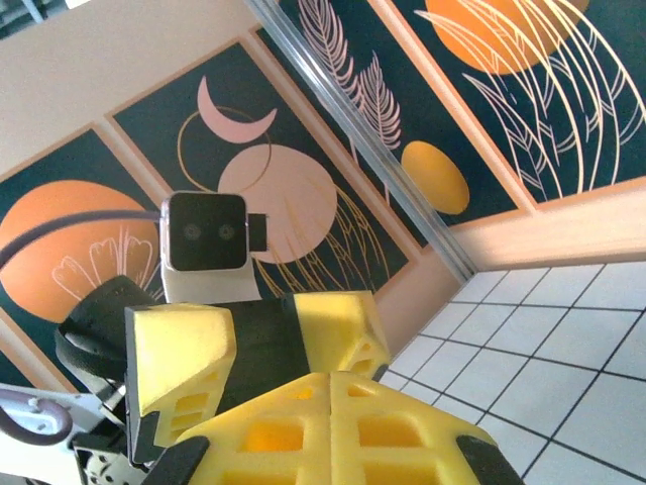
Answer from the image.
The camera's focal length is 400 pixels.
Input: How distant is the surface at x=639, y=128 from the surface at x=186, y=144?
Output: 73 cm
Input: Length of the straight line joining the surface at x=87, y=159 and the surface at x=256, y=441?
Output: 82 cm
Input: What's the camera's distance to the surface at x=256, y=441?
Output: 7 cm
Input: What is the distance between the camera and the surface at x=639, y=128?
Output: 47 cm
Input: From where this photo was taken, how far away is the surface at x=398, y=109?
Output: 77 cm
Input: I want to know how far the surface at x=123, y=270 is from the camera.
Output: 74 cm
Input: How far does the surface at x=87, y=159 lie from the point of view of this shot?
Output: 74 cm
